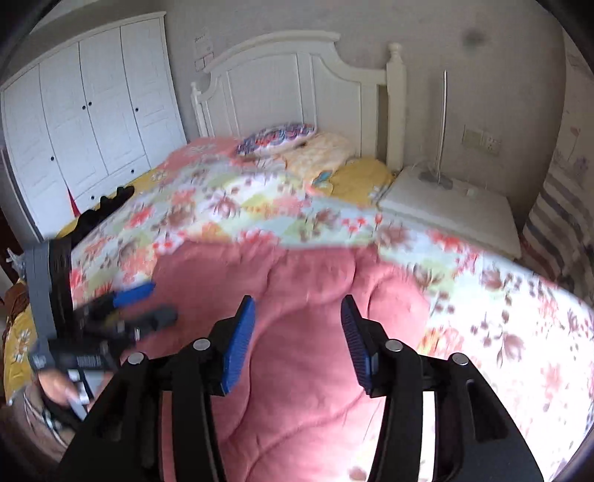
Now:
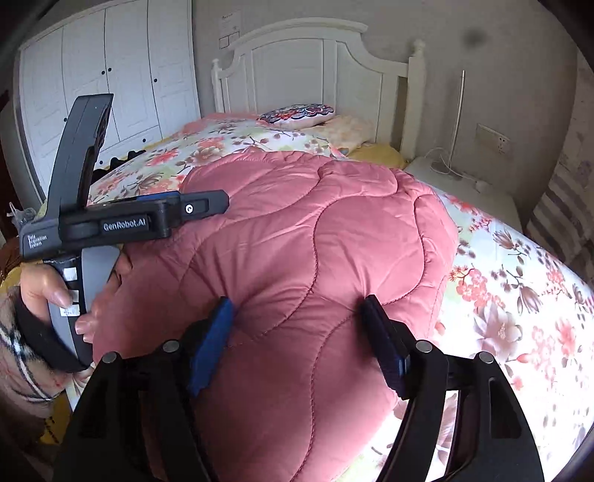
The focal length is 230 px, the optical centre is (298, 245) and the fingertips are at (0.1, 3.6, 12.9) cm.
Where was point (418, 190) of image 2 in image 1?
[377, 275]
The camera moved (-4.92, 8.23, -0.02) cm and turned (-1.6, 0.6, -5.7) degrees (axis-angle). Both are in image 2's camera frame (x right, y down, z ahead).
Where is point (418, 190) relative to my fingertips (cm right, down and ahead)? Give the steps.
Same point in image 1: (377, 275)
Lens distortion: too large to triangulate
Depth by eye ~ 19.2 cm
Right of the camera ~ 11.4 cm
Down from the camera ~ -5.3 cm
From the fingertips = (right, down, depth) - fingertips = (11.4, -5.3, 19.2) - (0.1, 3.6, 12.9) = (11.3, -8.9, 6.3) cm
Would the fingertips close on that exact spot? no
